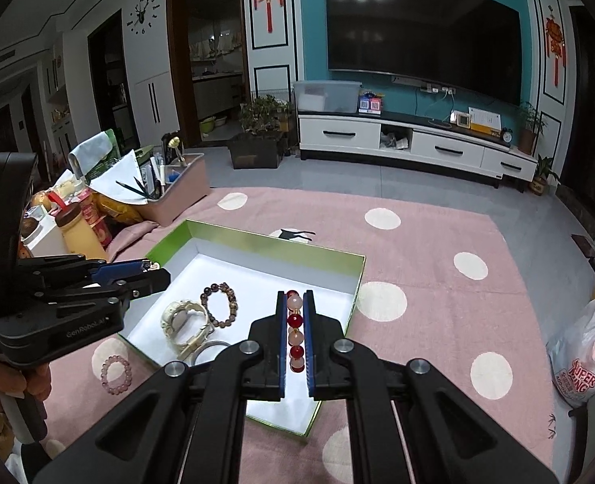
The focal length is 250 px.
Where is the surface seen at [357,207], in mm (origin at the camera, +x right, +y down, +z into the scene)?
(124, -72, 503)

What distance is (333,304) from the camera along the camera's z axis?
31.7cm

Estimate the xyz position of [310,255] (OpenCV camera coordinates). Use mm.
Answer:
(17, 17, 310)

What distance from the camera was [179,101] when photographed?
2.13 metres

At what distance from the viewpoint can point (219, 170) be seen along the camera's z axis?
1861 millimetres

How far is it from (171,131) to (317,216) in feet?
8.81

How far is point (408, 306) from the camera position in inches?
12.03

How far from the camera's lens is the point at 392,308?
0.31 meters

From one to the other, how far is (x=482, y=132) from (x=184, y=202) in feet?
7.06

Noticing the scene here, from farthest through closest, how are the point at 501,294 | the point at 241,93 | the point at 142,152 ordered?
the point at 241,93 > the point at 142,152 > the point at 501,294

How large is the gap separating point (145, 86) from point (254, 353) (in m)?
3.21

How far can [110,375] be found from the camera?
223mm

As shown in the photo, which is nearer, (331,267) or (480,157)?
(331,267)

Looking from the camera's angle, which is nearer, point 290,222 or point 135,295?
point 135,295

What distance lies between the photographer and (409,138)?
1.59m

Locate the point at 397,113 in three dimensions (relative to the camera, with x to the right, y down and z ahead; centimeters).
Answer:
(81.2, -102.8, 167.6)

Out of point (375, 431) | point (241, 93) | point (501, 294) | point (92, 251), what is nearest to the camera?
point (375, 431)

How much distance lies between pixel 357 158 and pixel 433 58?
3.528ft

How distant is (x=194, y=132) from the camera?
2.52m

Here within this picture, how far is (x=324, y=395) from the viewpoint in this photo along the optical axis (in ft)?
0.21

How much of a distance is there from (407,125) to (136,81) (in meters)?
2.96

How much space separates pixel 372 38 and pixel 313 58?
52.3 cm

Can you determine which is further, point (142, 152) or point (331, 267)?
point (142, 152)
